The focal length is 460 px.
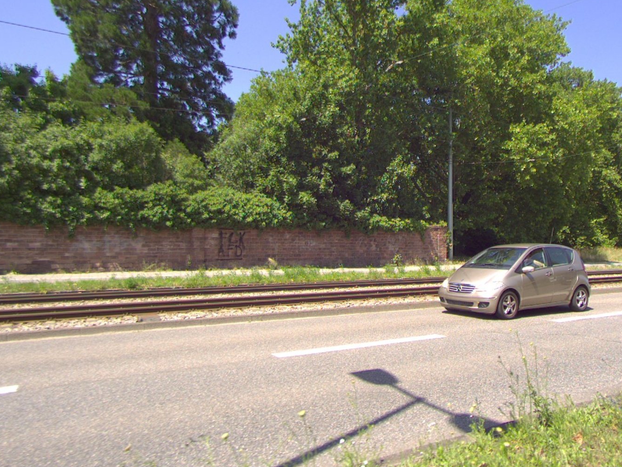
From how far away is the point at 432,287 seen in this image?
13.2 meters

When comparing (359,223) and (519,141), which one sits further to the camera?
(519,141)

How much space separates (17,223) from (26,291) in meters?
7.75

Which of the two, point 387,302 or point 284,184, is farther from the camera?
point 284,184

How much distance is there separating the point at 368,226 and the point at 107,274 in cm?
1395

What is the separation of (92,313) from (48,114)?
15627mm

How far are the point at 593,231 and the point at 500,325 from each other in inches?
1964

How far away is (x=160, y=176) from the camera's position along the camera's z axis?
2221 centimetres

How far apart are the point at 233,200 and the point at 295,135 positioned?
14.8ft

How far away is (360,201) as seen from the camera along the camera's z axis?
2644 centimetres

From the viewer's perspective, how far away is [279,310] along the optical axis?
9697 mm

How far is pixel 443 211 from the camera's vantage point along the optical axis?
109 feet

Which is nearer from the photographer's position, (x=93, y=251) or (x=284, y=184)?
(x=93, y=251)

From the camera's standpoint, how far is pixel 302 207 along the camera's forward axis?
2370 cm

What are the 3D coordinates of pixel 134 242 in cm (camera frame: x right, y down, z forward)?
(-774, 37, 2093)

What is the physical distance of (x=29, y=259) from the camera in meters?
19.3

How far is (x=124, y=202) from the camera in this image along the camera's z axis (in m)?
20.3

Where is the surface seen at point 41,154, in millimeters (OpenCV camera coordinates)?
(-10518, -2958, 18919)

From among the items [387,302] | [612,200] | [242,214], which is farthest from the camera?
[612,200]

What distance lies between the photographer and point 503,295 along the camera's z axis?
32.0 ft

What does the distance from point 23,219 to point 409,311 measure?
1674cm

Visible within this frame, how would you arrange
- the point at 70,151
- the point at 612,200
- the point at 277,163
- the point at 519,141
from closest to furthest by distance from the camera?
the point at 70,151, the point at 277,163, the point at 519,141, the point at 612,200

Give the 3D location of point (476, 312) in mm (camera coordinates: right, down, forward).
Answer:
(3529, 1614, 9523)
